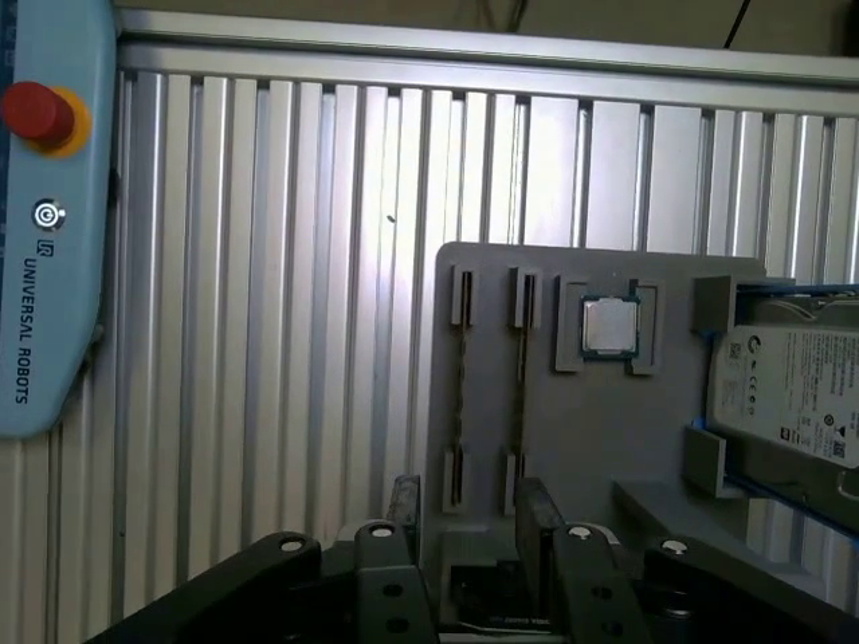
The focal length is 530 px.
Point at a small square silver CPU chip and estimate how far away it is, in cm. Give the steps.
Location: (610, 318)
Edge pixels: (610, 297), (610, 357)
Span in the image = 357 - 297 = 60 px
True span ≈ 3.6 cm
Distance = focal length × true span / span in the image = 530 × 3.6 / 60 = 31.8 cm
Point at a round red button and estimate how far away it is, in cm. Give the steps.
Location: (34, 110)
Edge pixels: (25, 138), (50, 89)
Span in the image = √((50 - 25)² + (138 - 89)²) = 55 px
True span ≈ 2.7 cm
Distance = focal length × true span / span in the image = 530 × 2.7 / 55 = 26.0 cm
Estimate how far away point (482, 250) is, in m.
0.322
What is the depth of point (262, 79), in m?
0.321
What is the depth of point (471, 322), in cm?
32.1
